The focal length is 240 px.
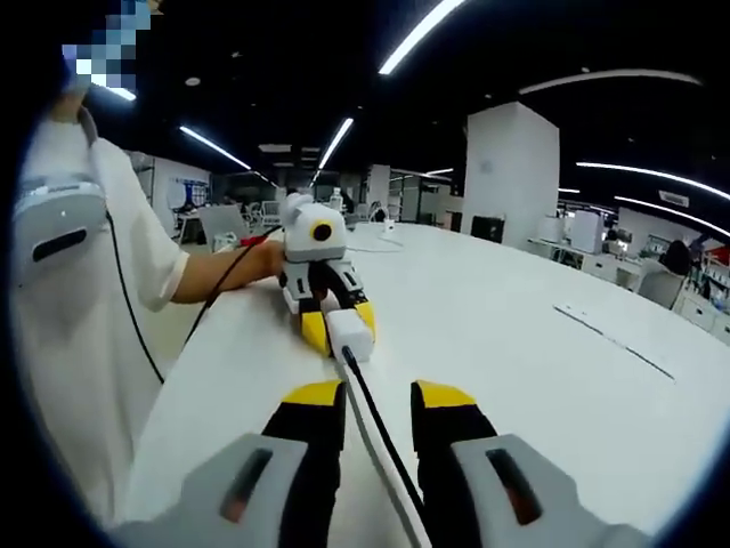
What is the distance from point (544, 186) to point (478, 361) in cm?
341.7

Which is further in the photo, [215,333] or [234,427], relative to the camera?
[215,333]

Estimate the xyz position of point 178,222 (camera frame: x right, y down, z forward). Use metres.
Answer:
(-4.753, -1.340, 4.192)

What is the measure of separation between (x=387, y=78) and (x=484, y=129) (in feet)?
5.030

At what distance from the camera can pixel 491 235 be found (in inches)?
100.20

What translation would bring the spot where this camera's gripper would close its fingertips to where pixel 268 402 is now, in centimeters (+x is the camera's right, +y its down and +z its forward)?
(-9.9, 4.5, 3.4)

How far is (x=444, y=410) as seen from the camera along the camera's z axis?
0.082 m

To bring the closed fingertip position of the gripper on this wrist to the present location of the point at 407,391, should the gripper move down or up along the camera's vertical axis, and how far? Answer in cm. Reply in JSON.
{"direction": "down", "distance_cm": 4.3}

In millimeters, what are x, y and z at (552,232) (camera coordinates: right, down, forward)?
(1892, -494, 2069)

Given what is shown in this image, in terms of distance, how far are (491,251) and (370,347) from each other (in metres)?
0.896

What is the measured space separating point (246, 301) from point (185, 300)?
14.0 centimetres

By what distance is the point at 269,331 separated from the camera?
0.265m

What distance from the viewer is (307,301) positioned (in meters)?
0.260

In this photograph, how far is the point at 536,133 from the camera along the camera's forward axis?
89.46 inches

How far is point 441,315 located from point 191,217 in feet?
19.126

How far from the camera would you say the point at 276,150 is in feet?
16.182

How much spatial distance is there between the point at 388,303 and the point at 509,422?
25.8 centimetres

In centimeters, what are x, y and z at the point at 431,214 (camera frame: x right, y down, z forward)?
(126.5, -148.6, 537.2)

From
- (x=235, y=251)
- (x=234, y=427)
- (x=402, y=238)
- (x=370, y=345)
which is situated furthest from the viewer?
(x=402, y=238)

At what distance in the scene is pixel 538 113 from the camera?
89.99 inches

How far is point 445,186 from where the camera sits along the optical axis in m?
5.185

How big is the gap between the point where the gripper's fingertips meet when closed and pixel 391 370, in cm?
9.9

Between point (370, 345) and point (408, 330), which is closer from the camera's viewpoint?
point (370, 345)

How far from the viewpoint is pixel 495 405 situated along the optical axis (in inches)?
6.68

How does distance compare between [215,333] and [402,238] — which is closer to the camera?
[215,333]

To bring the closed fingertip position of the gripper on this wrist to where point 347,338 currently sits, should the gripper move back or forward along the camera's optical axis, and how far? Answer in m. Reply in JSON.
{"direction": "forward", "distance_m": 0.090}

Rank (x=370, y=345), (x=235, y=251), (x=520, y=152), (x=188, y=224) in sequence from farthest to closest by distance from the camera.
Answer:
(x=188, y=224) → (x=520, y=152) → (x=235, y=251) → (x=370, y=345)
